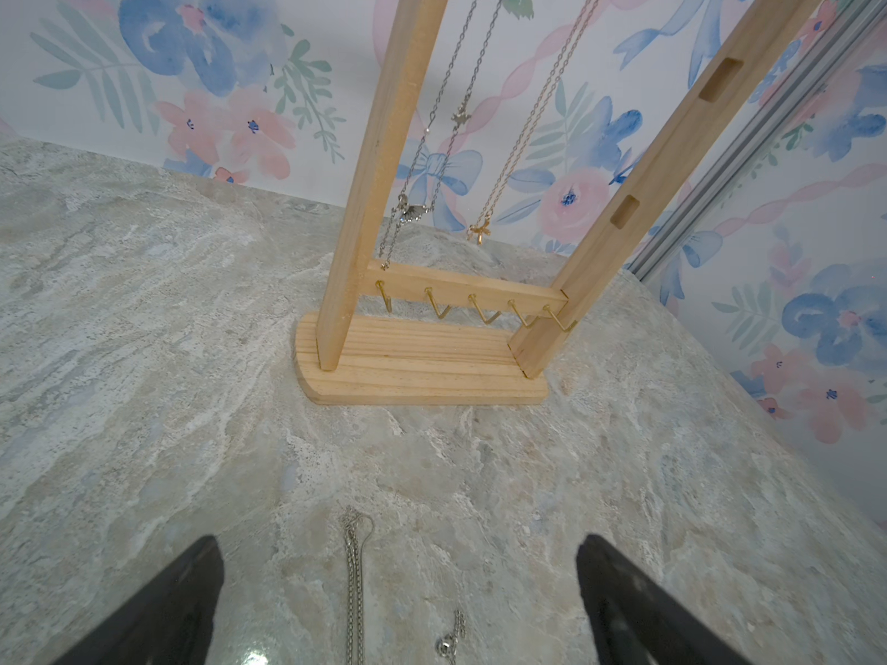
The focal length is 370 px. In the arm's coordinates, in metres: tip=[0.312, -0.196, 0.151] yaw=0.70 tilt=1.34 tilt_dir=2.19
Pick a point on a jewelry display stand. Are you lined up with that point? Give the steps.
Jewelry display stand: pixel (363, 358)
Where the gripper would land if lowered straight down: below the picture
Gap right in the picture: about 0.008 m
Gap up in the picture: about 0.188 m
Picture right, in the arm's axes = (cos(yaw), sin(yaw)) = (cos(0.70), sin(0.70)) = (0.765, 0.644)
Picture up, in the arm's axes = (-sin(yaw), cos(yaw)) = (-0.644, 0.765)
Move = gap right * picture right + gap up * picture up = 0.008 * (0.765, 0.644) + 0.188 * (-0.644, 0.765) = (-0.115, 0.149) m
Target = tip + move = (0.312, -0.196) + (-0.115, 0.149) = (0.197, -0.047) m
Distance to move = sqrt((-0.115)^2 + 0.149^2) = 0.188 m
Lined up (within 0.02 m)? 0.188 >= 0.02, so no
